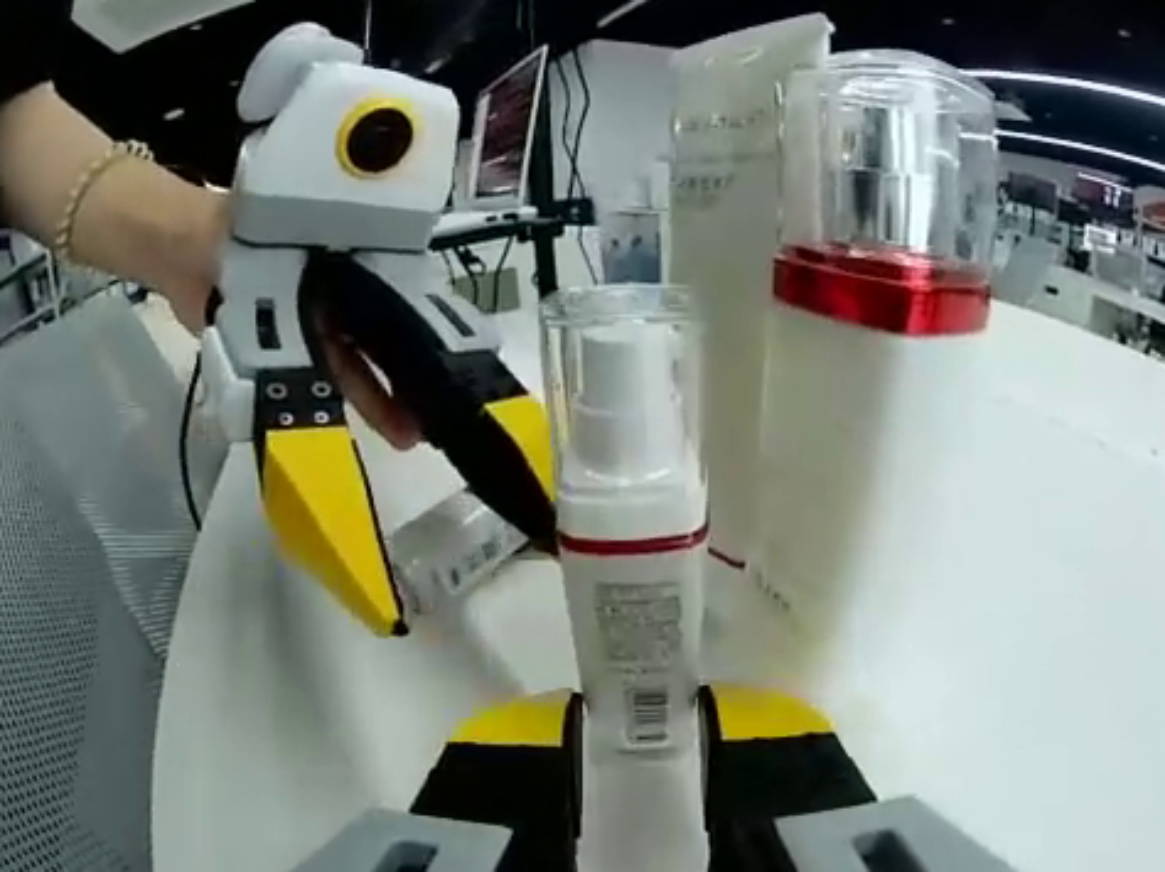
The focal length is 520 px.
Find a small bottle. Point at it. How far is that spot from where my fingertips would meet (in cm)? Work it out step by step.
Where the fingertips would meet: at (685, 675), depth ~ 12.8 cm
Small bottle: at (618, 340), depth ~ 7.2 cm
Ahead = object depth - fingertip depth = 7.2 - 12.8 = -5.6 cm
Right of the fingertips ~ -1.5 cm
Down from the fingertips ~ -7.3 cm
Straight-line distance = sqrt(ahead**2 + right**2 + down**2) = sqrt((-5.6)**2 + (-1.5)**2 + (-7.3)**2) = 9.3 cm
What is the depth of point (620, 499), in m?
0.081
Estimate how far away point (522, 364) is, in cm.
45.8
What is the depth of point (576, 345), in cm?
7.5
